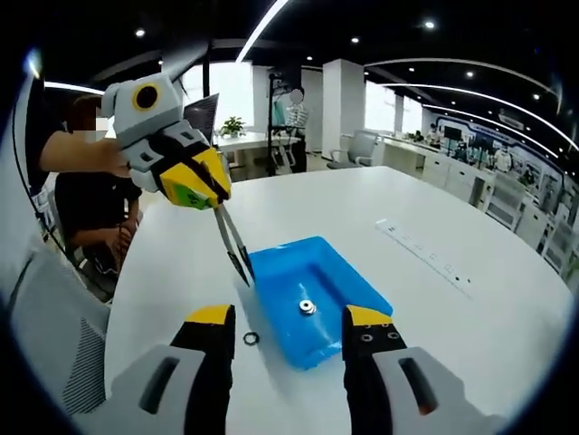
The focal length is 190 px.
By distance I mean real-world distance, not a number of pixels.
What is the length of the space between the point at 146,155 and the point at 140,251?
309 mm

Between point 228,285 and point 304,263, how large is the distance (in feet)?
0.412

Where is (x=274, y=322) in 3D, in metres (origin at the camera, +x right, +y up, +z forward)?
(-0.020, -0.126, 0.215)

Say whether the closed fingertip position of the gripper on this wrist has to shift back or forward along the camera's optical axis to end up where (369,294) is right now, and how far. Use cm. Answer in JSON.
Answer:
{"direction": "forward", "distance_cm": 7.5}

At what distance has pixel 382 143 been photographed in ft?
8.448

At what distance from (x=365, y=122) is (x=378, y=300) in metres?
5.332

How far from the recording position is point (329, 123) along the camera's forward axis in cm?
394.4

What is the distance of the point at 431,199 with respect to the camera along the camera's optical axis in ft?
1.900

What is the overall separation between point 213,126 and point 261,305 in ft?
2.301

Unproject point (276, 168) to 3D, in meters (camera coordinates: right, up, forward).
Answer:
(-0.181, 0.675, 2.363)

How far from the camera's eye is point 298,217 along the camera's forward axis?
17.79 inches

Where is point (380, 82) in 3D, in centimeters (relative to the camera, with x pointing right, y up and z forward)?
(255.9, 396.0, 391.7)

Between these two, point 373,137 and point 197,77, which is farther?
point 197,77

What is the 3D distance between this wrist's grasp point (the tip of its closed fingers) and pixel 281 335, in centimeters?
10.7

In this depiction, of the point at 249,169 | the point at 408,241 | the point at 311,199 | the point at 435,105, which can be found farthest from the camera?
the point at 435,105

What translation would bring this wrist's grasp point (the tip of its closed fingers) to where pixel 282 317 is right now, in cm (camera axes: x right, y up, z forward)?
(-1.4, -6.2, 9.7)

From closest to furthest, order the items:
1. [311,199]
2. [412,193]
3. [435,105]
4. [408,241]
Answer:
1. [408,241]
2. [311,199]
3. [412,193]
4. [435,105]

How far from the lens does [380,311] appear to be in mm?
182

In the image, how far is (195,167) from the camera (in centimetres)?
13.0

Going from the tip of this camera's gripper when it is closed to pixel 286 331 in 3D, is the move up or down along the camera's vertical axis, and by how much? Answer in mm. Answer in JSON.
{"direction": "down", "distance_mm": 72}

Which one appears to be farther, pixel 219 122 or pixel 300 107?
pixel 219 122

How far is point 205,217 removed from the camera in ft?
1.490

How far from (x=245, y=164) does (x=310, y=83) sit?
2980 mm

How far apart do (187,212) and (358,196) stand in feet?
1.697

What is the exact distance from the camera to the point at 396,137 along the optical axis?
4.377 metres

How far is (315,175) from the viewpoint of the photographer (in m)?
0.763
